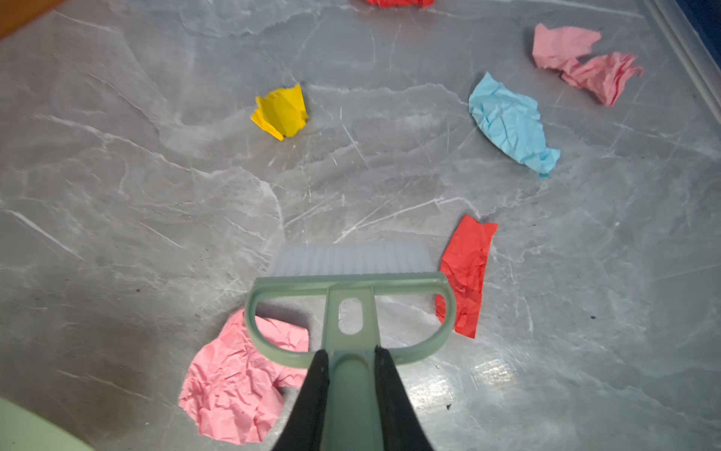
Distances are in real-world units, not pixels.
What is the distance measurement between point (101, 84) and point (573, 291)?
542 mm

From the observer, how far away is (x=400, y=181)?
0.240 metres

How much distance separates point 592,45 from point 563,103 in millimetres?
56

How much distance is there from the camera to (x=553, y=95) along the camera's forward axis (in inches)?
8.89

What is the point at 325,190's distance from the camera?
25.1 cm

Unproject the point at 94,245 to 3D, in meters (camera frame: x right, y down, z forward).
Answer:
(-0.292, 0.030, 0.287)

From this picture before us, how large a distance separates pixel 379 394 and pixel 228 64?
0.331 meters

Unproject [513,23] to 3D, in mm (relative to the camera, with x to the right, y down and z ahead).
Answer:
(153, -171, 238)

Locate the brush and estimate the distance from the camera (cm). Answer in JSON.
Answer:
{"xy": [351, 281], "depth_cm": 12.1}

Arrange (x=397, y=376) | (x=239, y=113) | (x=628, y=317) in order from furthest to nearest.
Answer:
(x=239, y=113)
(x=628, y=317)
(x=397, y=376)

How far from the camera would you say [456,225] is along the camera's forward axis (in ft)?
0.747

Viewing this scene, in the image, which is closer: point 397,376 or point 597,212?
point 397,376

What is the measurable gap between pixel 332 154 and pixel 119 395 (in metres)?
0.322

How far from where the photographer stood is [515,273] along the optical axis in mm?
216

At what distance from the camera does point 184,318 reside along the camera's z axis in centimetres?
26.0

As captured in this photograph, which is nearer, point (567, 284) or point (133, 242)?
point (567, 284)

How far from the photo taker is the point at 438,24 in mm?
250

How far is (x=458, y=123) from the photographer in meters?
0.237
